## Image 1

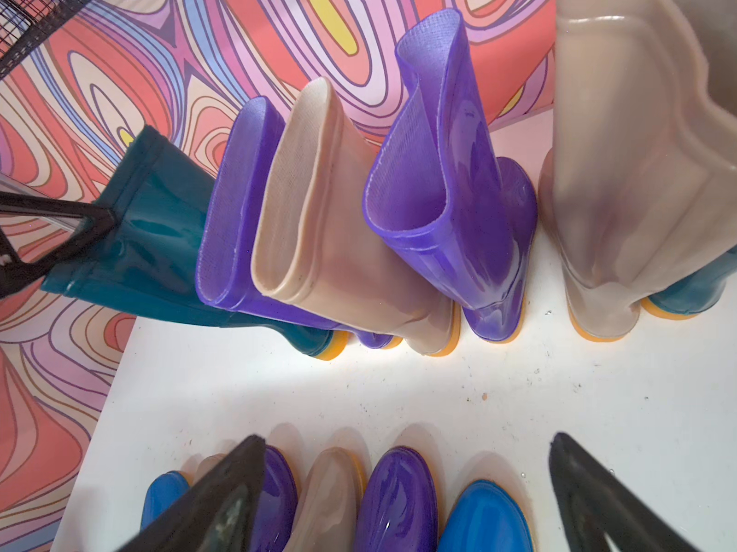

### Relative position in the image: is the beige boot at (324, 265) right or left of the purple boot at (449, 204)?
left

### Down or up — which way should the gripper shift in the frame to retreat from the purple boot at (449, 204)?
down

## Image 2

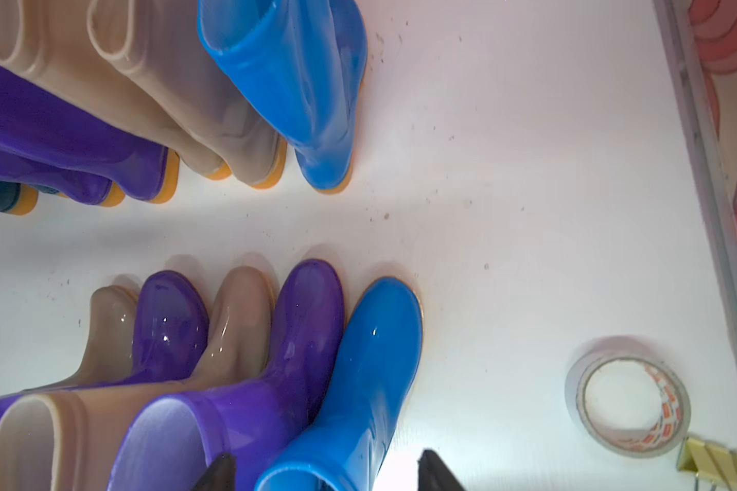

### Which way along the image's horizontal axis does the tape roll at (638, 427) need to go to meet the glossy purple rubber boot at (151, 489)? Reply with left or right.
left

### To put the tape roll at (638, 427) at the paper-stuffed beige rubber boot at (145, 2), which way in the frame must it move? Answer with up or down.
up

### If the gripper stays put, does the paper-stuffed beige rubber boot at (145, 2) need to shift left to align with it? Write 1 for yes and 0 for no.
0

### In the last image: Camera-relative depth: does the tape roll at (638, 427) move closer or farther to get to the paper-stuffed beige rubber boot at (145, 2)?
closer

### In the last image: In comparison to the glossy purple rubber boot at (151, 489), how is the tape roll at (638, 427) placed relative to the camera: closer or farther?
farther

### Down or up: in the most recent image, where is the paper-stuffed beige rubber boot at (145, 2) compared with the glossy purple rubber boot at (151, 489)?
up

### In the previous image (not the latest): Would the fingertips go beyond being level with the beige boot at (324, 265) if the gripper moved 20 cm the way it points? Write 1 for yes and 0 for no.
1

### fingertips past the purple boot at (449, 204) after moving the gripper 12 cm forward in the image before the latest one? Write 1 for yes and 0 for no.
1

